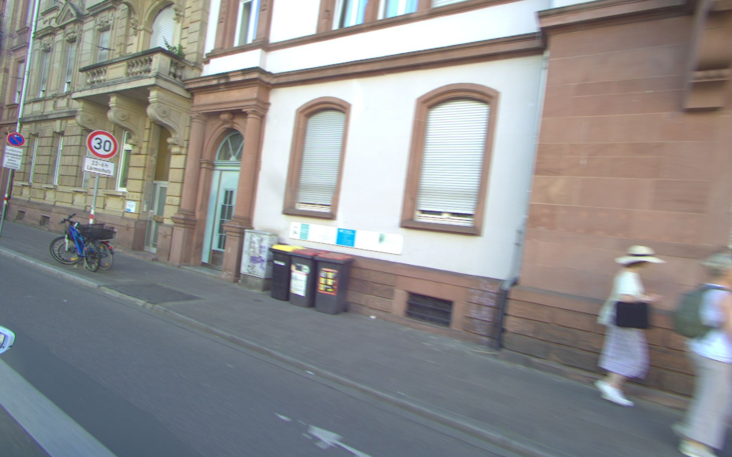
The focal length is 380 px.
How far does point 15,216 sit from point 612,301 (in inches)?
896

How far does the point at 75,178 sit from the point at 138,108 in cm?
521

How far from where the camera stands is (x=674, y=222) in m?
4.56

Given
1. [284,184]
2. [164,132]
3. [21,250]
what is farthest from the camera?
[164,132]

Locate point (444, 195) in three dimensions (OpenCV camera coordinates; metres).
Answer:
(1.39, -0.75, 6.83)

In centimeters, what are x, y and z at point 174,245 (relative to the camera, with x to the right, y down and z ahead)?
(-518, 18, 1009)

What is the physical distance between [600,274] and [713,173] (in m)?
1.63

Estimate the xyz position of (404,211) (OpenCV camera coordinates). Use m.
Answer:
(0.69, -0.48, 7.00)

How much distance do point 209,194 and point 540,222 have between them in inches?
332

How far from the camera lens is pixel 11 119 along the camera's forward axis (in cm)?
1844

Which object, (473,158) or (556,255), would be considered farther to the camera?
(473,158)

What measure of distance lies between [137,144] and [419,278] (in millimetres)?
9944

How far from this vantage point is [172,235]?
33.8ft

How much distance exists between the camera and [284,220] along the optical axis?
852cm

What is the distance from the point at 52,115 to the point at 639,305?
20.2 meters

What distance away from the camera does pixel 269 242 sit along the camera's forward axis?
8175 mm

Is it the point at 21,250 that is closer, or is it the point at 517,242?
the point at 517,242

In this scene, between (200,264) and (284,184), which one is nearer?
(284,184)

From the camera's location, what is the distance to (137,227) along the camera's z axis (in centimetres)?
1147

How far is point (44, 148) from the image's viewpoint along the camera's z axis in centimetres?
1598

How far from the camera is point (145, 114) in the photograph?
11530mm

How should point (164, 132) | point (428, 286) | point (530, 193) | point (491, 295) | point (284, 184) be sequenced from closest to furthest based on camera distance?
point (530, 193), point (491, 295), point (428, 286), point (284, 184), point (164, 132)

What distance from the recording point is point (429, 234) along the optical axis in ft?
22.0
